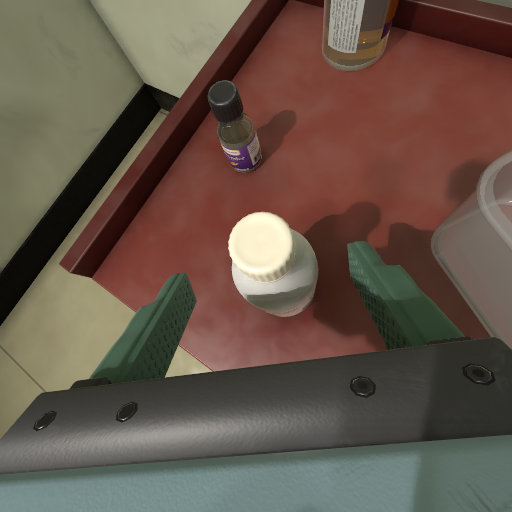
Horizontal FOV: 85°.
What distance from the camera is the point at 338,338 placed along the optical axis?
0.728 feet

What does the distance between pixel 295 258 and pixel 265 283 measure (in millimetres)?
21

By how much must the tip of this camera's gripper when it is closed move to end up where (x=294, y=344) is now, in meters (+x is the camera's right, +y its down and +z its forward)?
(0.025, 0.062, 0.074)

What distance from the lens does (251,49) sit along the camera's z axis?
1.014ft

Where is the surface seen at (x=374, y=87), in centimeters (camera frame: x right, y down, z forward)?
(11.6, -16.5, 27.2)

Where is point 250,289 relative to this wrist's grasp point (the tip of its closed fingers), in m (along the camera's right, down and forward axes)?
(-0.009, 0.007, -0.011)

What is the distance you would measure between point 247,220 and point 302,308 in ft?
0.329

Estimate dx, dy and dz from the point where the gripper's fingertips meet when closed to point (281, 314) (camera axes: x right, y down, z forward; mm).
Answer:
(10, 28, 26)

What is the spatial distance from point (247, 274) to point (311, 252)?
0.048m

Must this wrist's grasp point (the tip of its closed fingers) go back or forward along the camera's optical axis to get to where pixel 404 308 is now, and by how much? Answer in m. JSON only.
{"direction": "back", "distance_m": 0.064}

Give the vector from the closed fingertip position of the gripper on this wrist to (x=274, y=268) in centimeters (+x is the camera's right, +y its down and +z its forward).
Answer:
(0.1, -0.5, -4.7)

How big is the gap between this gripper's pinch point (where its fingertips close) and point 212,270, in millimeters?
112

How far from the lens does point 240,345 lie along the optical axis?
0.234 m

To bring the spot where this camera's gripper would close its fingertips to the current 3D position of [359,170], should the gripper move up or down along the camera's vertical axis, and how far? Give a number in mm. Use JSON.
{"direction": "up", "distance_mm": 88}

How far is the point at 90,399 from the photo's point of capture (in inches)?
2.63

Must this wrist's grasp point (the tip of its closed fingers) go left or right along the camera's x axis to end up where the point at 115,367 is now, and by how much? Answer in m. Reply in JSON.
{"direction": "left", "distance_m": 0.054}

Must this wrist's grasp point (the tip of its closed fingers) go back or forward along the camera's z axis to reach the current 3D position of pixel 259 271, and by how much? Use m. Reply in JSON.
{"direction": "back", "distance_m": 0.046}

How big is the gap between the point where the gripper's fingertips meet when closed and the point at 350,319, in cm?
10.8

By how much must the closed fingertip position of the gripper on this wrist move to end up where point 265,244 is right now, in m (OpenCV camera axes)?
(-0.002, -0.014, -0.044)

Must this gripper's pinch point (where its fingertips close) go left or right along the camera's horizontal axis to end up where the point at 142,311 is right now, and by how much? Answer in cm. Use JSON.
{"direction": "left", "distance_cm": 5.7}
